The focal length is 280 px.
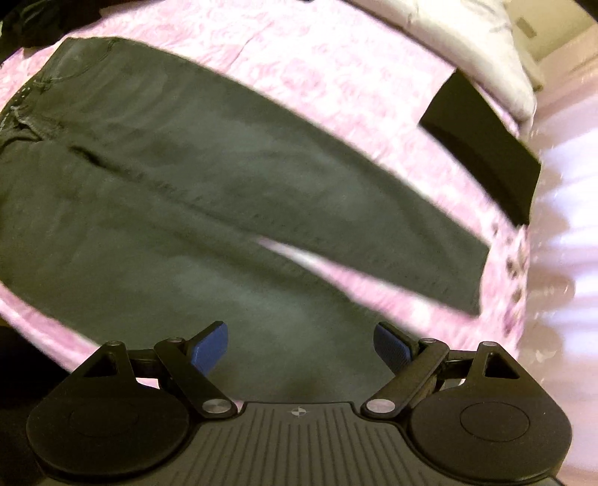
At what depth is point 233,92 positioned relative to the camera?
1.161ft

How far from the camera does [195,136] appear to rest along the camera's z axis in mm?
323

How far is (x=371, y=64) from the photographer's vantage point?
1.523ft

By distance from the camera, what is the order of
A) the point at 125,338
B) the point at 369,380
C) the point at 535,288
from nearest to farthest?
the point at 125,338 → the point at 369,380 → the point at 535,288

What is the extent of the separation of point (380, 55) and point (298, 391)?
663mm

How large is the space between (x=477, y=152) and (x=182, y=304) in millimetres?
555

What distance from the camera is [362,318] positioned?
35.1 centimetres

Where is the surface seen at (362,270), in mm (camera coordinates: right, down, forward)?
(81, 16, 370)

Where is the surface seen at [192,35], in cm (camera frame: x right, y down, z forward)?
(-19.7, -39.8, 34.3)

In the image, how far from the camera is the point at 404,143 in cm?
44.6

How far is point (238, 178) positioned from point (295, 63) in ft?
0.867

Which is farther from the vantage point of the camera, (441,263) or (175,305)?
(441,263)

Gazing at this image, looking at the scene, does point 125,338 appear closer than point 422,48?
Yes

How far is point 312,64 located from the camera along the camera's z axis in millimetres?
416

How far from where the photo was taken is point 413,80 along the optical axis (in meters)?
0.496

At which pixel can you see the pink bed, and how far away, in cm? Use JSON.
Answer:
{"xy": [336, 75], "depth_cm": 42.8}

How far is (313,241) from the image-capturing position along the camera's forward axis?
0.355 meters

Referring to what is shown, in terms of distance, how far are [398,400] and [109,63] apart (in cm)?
53.5
